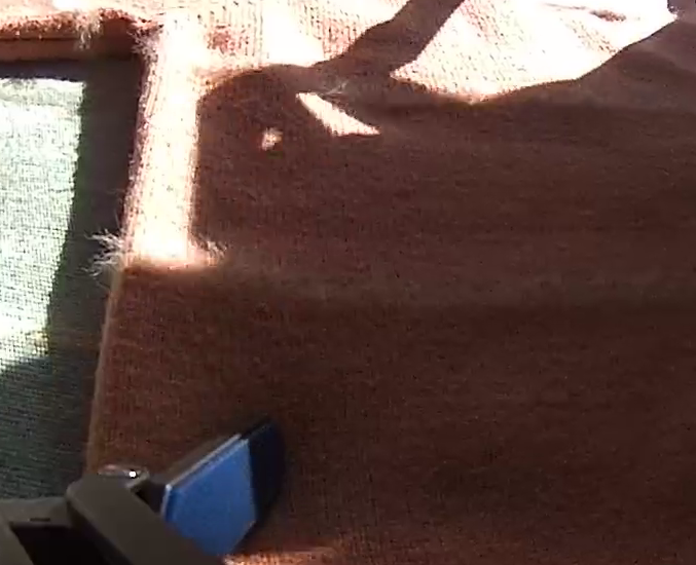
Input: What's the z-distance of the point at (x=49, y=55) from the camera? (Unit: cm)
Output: ~25.0 centimetres
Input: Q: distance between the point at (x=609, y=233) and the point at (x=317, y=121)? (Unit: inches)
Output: ~3.7 inches
